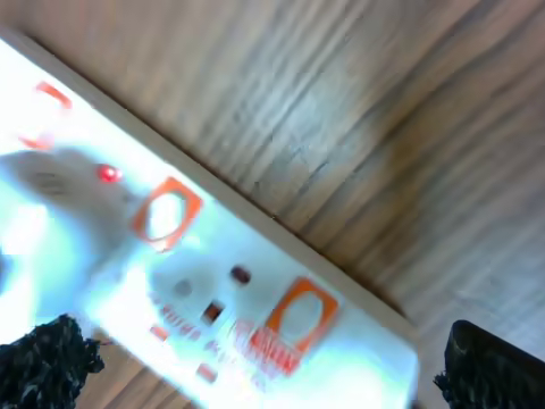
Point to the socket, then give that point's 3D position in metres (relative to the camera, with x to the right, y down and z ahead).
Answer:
[193, 273], at (-0.026, 0.023, 0.121)

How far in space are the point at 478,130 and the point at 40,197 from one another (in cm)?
12.6

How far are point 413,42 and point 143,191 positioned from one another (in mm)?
96

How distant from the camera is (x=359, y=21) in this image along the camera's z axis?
11.3 centimetres

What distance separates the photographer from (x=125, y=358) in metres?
0.17

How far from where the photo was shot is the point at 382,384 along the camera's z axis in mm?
115

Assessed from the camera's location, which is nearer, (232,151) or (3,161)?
(3,161)

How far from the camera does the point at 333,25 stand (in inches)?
4.52

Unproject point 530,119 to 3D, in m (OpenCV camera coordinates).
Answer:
(0.077, -0.025, 0.109)

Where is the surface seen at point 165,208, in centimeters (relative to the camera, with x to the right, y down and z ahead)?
(-3.5, 0.1, 12.1)

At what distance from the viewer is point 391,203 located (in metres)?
0.12

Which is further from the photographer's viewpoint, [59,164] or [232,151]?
[232,151]

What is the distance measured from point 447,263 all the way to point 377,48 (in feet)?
0.24

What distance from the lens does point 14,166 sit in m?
0.10

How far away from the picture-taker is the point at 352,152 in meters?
0.12

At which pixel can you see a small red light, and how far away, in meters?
(109, 174), 0.119 meters

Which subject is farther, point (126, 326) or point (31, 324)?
point (126, 326)

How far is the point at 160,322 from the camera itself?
0.413 ft

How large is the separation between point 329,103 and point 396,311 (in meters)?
0.08
